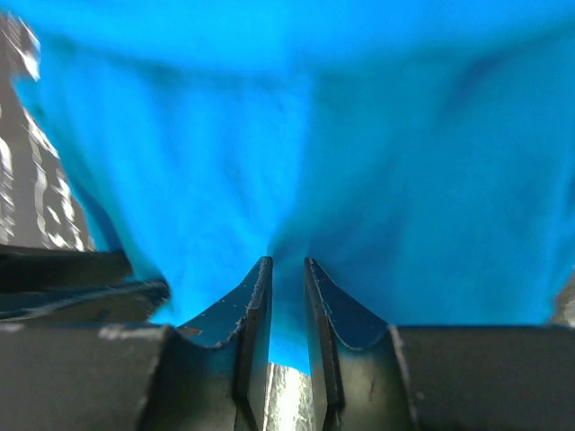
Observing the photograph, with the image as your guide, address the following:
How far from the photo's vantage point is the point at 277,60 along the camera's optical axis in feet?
0.40

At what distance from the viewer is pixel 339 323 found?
80mm

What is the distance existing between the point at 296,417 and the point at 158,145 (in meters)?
0.17

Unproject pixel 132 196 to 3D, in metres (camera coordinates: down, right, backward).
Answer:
(-0.012, -0.079, -0.176)

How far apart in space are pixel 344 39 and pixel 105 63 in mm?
107

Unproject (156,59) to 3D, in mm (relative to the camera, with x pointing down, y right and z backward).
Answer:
(-65, -55, -142)

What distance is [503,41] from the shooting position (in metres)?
0.10

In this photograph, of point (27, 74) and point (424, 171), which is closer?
point (424, 171)

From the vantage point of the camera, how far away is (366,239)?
0.13 metres

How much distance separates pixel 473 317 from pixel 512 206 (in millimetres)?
44

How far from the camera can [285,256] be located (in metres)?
0.15

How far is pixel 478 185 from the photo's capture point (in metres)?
0.12

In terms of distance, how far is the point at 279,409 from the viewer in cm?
21.2

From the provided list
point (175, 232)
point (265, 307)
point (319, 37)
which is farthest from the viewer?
point (175, 232)

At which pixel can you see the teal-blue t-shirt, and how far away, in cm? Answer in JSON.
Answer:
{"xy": [314, 135], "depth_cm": 12.7}

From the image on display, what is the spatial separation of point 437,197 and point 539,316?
60mm

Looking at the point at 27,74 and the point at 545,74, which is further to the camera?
the point at 27,74

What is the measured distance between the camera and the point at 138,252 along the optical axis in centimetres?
19.2
